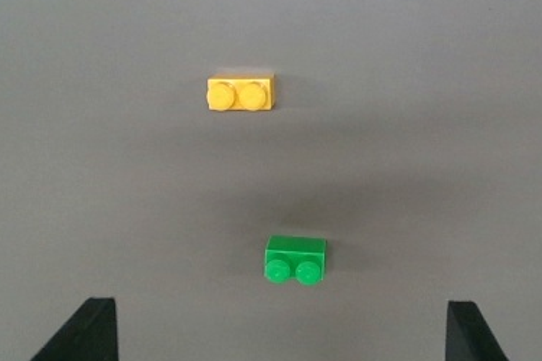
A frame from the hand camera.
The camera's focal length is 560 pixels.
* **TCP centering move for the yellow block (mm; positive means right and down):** -77, -35
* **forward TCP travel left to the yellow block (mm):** 389
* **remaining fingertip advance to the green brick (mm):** 409
